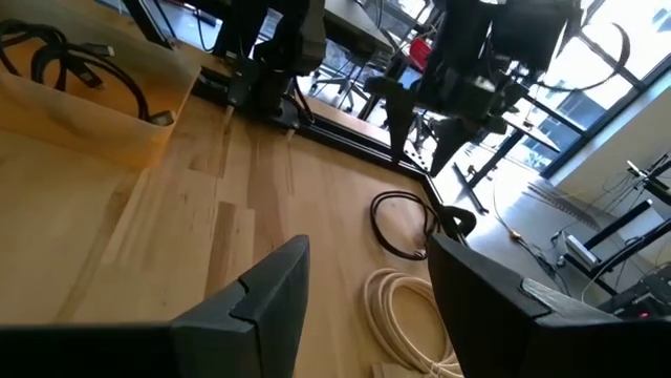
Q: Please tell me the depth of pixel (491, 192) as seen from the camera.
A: Its depth is about 357.5 cm.
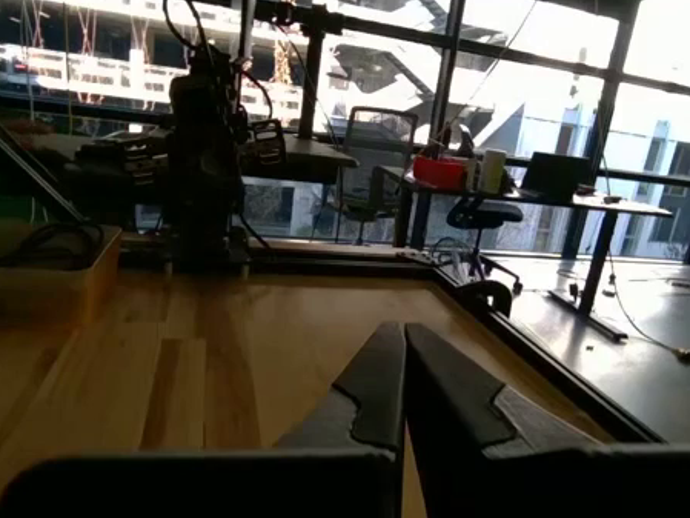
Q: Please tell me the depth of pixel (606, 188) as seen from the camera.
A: Its depth is about 436.5 cm.
